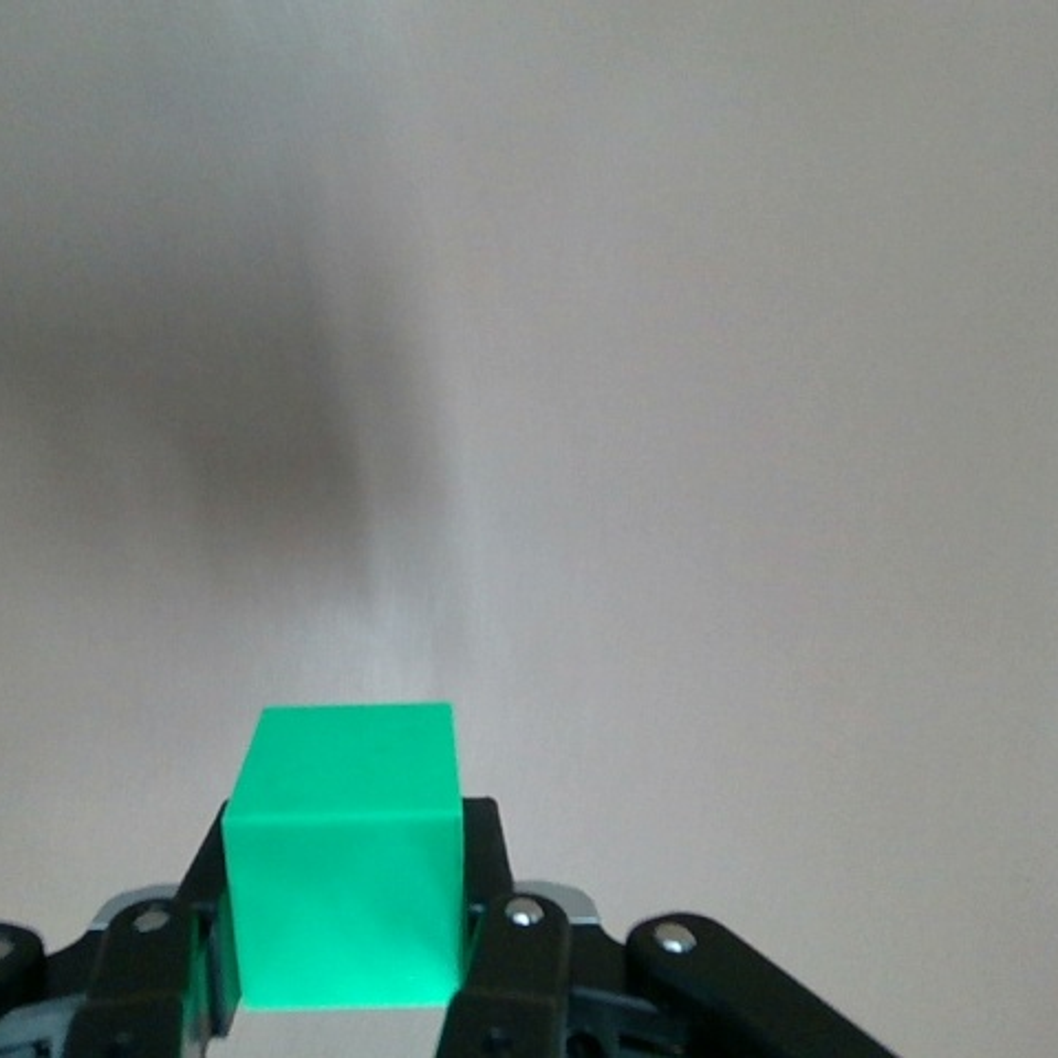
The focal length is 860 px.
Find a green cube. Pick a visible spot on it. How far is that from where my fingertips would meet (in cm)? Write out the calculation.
Where the fingertips would meet: at (359, 843), depth ~ 16.4 cm
Green cube: at (349, 851), depth ~ 12.5 cm
Ahead = object depth - fingertip depth = 12.5 - 16.4 = -3.9 cm
Right of the fingertips ~ 0.1 cm
Down from the fingertips ~ -1.3 cm
Distance = sqrt(ahead**2 + right**2 + down**2) = sqrt((-3.9)**2 + 0.1**2 + (-1.3)**2) = 4.1 cm
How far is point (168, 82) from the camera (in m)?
0.26
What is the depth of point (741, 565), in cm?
28.9
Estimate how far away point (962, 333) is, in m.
0.29
